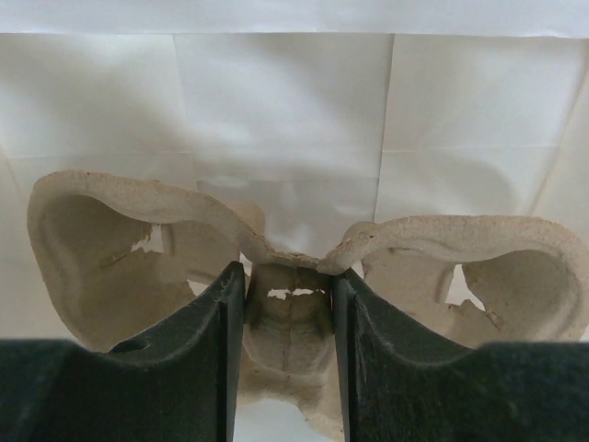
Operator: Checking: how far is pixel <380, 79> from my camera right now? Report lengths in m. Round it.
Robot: 0.19 m
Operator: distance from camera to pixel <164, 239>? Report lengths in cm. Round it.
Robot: 19 cm
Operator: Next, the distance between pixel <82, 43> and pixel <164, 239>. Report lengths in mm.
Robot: 93 mm
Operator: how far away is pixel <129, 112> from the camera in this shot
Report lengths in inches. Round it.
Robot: 7 in
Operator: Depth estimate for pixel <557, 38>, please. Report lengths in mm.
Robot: 182 mm
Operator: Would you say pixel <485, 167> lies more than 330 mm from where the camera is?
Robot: no
